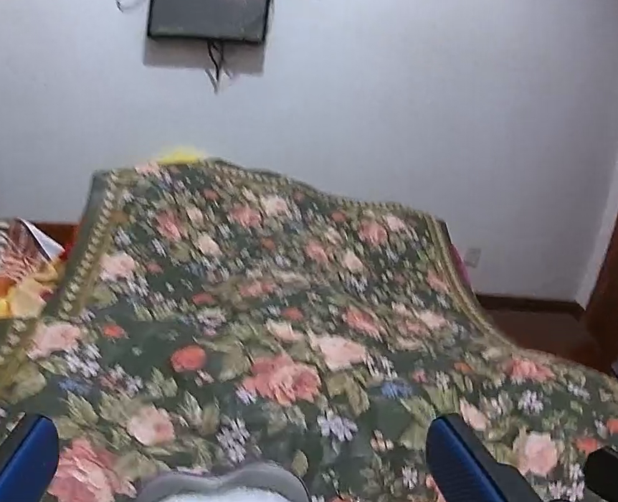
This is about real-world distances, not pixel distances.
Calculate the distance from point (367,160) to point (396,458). ~148 centimetres
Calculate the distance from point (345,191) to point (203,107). ~62 centimetres
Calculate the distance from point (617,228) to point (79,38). ~254 centimetres
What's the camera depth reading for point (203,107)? ~148 centimetres
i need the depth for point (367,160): ~168 centimetres
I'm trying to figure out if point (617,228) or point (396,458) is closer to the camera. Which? Point (396,458)
